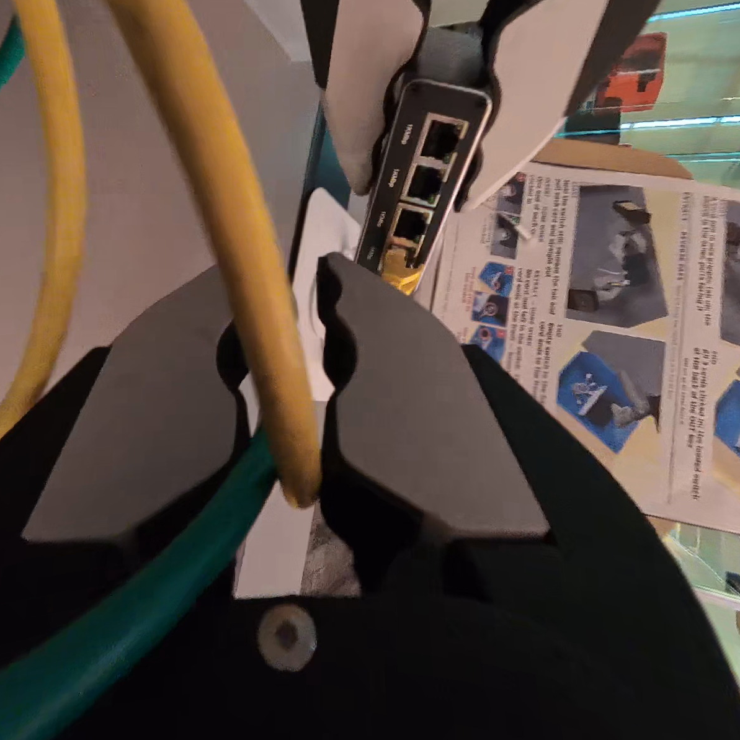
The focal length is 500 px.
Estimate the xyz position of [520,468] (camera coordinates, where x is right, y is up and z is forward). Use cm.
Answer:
(2.1, -1.3, 8.0)

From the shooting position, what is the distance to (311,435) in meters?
0.071

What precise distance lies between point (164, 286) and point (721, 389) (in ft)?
1.476

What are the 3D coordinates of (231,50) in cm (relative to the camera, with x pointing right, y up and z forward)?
(-10.8, 25.0, 34.0)

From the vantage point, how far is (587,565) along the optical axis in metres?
0.070

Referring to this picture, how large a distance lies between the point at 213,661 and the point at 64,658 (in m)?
0.014

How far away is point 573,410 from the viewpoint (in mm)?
456

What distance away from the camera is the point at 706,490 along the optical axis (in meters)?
0.461

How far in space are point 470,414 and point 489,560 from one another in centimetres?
2.4

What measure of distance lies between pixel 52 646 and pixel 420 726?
0.114 feet

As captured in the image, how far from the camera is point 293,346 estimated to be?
0.201 feet

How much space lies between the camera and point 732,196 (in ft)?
1.531

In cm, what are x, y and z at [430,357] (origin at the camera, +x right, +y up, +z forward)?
(1.0, 0.4, 9.7)

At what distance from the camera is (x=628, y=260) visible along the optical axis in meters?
0.459

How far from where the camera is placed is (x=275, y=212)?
44.1cm

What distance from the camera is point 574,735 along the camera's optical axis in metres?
0.053
